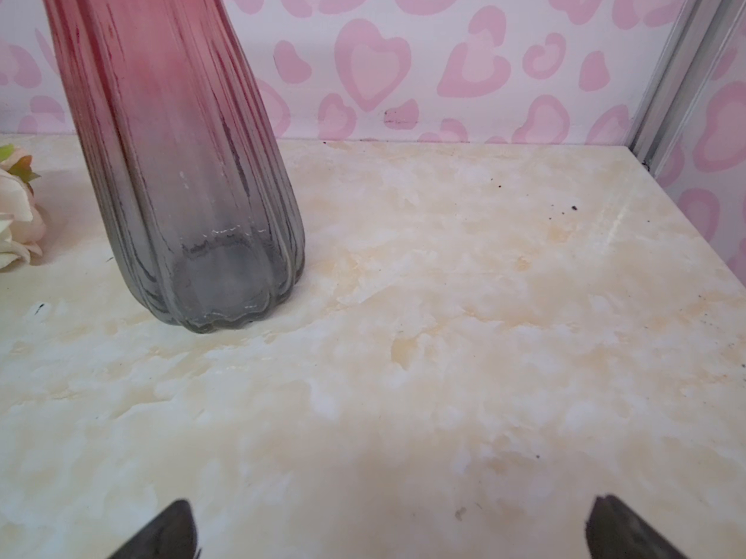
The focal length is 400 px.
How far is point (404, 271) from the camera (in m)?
0.276
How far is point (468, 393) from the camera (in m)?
0.214
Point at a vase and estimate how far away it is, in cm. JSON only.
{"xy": [200, 211], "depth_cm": 18.7}
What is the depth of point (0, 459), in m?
0.183
